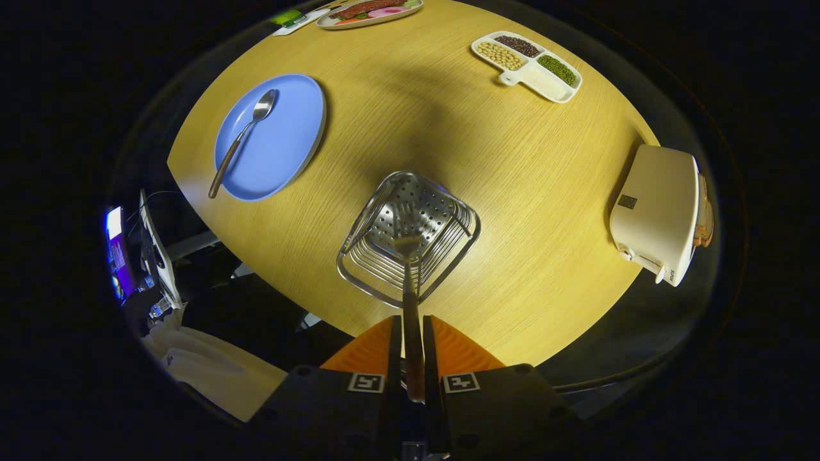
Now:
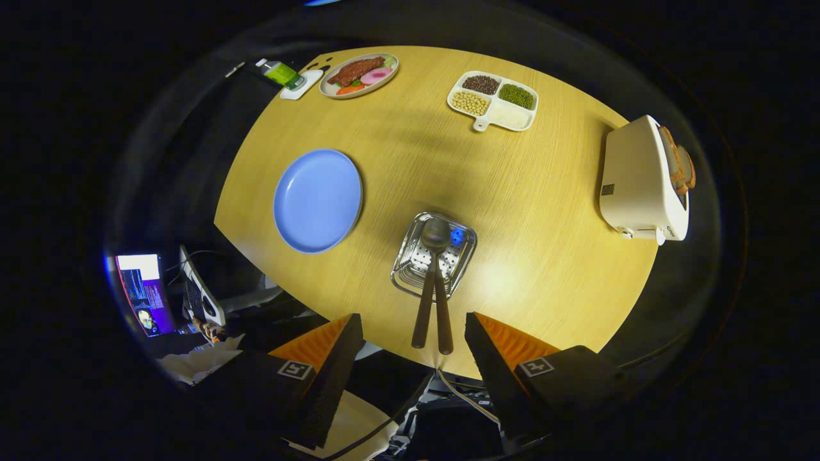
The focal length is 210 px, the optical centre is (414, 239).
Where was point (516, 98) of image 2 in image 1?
[556, 71]
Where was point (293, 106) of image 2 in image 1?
[281, 40]
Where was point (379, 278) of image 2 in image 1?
[329, 241]
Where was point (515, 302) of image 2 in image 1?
[487, 297]
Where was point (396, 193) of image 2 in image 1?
[371, 132]
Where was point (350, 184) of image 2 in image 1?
[311, 115]
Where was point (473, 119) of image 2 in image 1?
[499, 71]
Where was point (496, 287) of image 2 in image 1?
[470, 277]
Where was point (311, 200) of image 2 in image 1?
[262, 134]
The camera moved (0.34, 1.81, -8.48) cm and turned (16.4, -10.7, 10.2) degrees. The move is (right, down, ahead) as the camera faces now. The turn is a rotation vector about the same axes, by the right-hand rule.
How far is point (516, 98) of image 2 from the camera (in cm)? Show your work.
Match in image 1: (556, 71)
Lens distortion: too large to triangulate
Estimated depth ~ 26.5 cm
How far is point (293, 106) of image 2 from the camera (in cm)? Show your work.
Match in image 1: (281, 40)
Lens distortion: too large to triangulate
Estimated depth ~ 37.9 cm
